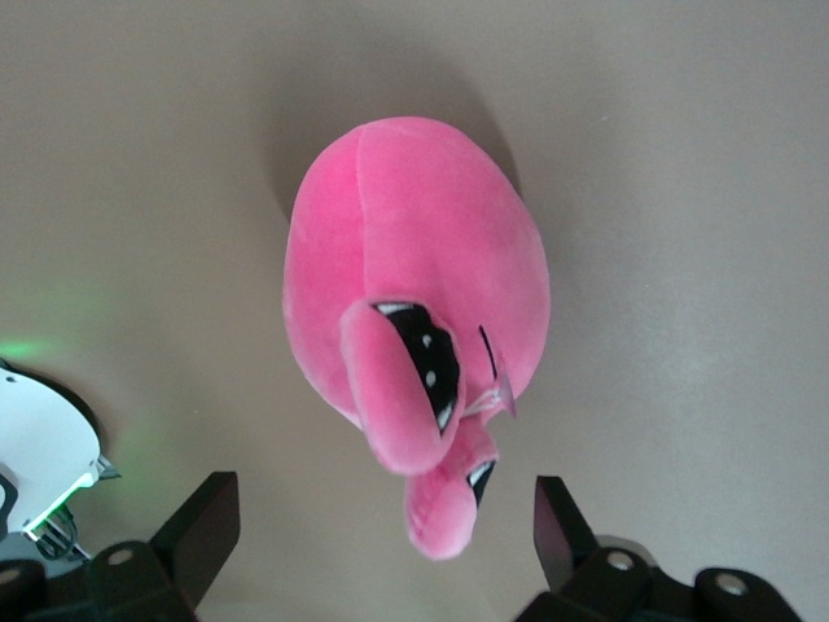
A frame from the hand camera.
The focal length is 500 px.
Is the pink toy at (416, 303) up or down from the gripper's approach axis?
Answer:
Up.
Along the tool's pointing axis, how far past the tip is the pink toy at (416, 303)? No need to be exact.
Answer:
0.03 meters.
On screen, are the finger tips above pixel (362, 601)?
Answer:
Yes.
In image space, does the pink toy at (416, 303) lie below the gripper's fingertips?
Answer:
No.
